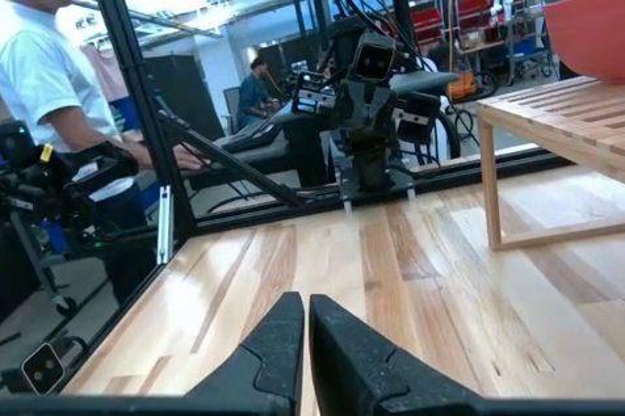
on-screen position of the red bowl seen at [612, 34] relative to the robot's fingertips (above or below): above
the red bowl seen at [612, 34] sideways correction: 233 millimeters to the right
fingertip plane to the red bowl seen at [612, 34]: 235 millimeters
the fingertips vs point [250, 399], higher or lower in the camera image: higher
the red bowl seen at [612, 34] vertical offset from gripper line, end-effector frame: 87 millimeters up
